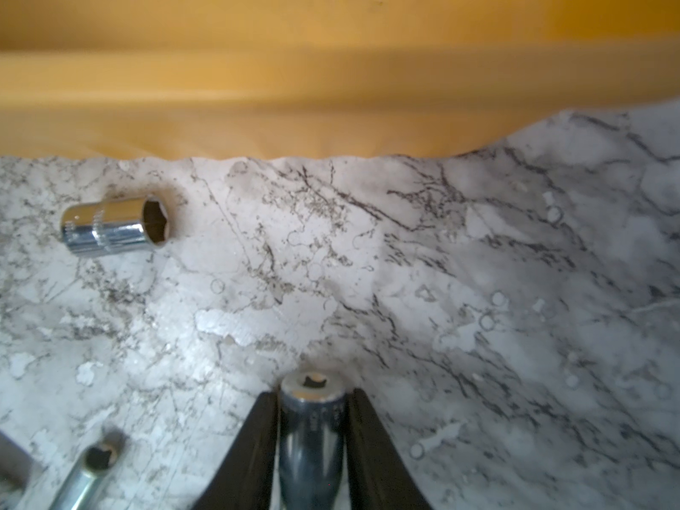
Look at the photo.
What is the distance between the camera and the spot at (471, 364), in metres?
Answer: 0.101 meters
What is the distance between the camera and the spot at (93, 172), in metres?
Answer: 0.092 meters
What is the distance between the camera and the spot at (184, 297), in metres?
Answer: 0.094 meters
